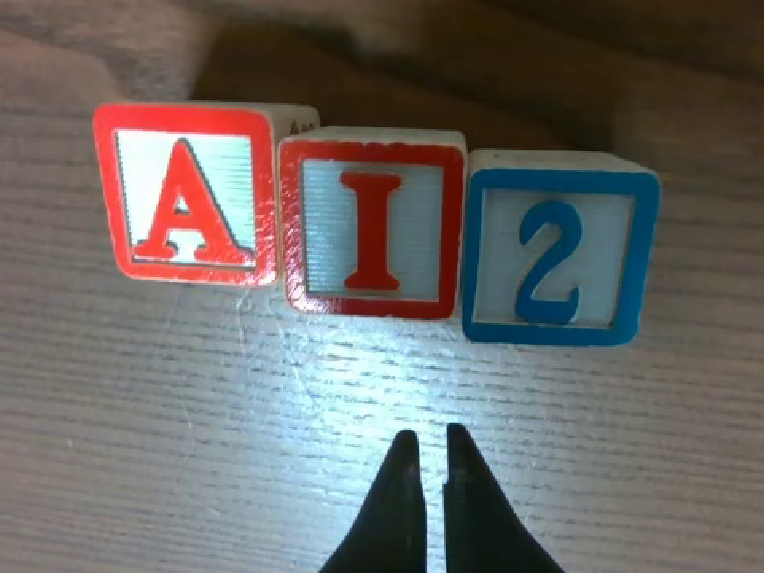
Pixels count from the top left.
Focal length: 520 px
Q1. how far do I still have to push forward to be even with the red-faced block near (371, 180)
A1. Still 0.9 cm.

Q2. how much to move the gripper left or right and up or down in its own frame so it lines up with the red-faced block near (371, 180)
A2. Move the gripper 0.7 cm left and 5.2 cm up.

